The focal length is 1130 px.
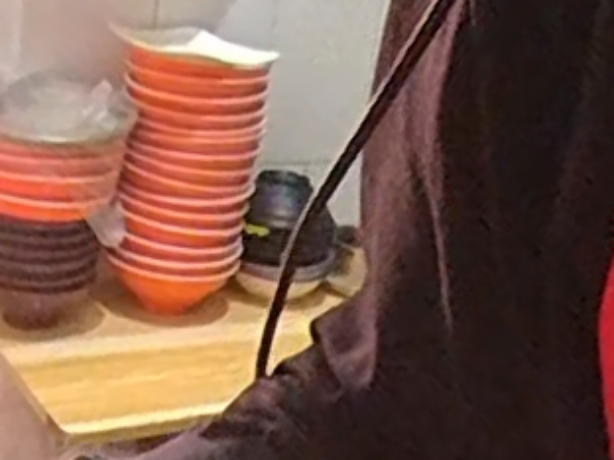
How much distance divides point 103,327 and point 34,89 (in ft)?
1.141

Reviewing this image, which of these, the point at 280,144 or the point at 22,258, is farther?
the point at 280,144

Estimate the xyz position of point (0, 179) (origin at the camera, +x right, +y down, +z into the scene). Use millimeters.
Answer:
(-400, -66, 1447)

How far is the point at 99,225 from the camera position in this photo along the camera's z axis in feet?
5.045

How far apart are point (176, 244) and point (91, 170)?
0.215 metres

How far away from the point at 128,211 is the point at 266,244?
11.65 inches

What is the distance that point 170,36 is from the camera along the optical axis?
1.681 meters

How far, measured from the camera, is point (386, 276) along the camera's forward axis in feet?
1.256

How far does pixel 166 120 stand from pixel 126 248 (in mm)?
188

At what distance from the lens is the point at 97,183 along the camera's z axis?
4.880ft

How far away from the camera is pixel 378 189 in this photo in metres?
0.381

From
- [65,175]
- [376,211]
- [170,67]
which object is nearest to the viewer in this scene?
[376,211]

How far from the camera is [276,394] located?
43.2 centimetres

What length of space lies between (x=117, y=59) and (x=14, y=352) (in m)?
0.454

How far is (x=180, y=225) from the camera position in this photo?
1.633 metres

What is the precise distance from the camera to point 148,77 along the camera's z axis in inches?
62.78

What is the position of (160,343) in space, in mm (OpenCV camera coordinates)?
(-215, 165, 1629)

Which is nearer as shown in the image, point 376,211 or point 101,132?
point 376,211

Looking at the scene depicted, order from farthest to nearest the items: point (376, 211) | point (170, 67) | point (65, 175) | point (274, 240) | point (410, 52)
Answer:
point (274, 240)
point (170, 67)
point (65, 175)
point (376, 211)
point (410, 52)

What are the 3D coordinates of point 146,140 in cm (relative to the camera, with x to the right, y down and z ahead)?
(-22.4, -12.4, 155.6)

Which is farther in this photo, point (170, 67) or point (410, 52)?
point (170, 67)

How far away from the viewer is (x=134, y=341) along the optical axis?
5.255 ft

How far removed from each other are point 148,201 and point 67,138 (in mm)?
168
